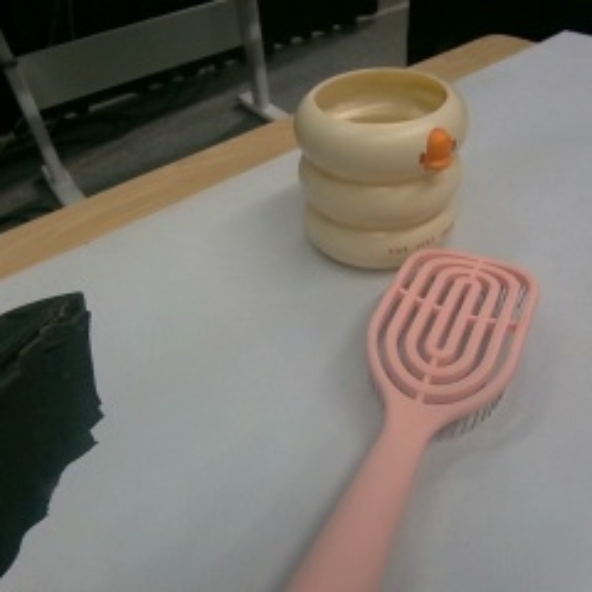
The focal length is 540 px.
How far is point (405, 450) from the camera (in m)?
0.23
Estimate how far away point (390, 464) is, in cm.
22.2
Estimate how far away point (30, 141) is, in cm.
186.1
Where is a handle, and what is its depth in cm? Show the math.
Pixel: (344, 563)
Edges: (341, 501), (394, 533)
Apparent span = sqrt((394 - 341)^2 + (533 - 501)^2) = 62 px
Actual span ≈ 2.3 cm
Depth = focal length * actual span / apparent span = 540 * 2.3 / 62 = 20.0 cm
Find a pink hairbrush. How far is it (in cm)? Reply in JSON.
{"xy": [450, 326], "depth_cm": 27.2}
